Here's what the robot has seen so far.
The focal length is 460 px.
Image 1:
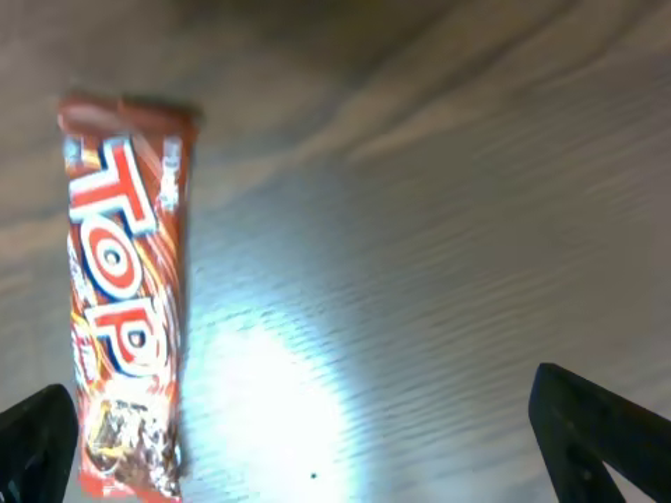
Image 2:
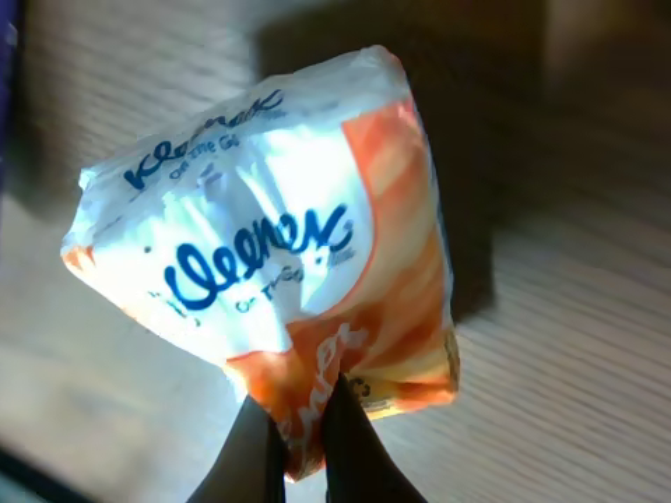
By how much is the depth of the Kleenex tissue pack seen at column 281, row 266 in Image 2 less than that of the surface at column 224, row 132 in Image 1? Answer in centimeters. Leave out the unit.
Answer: 10.4
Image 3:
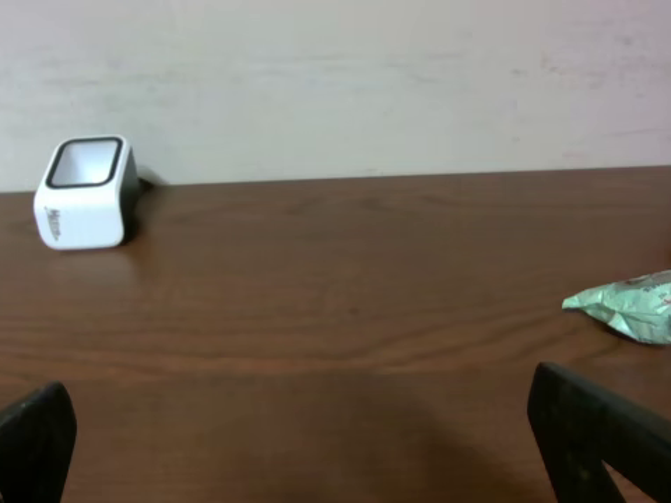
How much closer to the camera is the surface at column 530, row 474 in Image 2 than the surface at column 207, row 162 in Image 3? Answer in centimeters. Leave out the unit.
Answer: 45.0
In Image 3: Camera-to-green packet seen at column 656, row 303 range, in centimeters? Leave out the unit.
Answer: 33.6
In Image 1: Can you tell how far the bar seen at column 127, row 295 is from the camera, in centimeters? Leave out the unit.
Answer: 17.3
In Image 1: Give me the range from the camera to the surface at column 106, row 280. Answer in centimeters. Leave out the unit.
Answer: 16.9
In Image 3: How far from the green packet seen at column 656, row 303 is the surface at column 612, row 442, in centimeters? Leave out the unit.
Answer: 31.5
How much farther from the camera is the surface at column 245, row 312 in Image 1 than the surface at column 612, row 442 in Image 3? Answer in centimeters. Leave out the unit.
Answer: 11.4
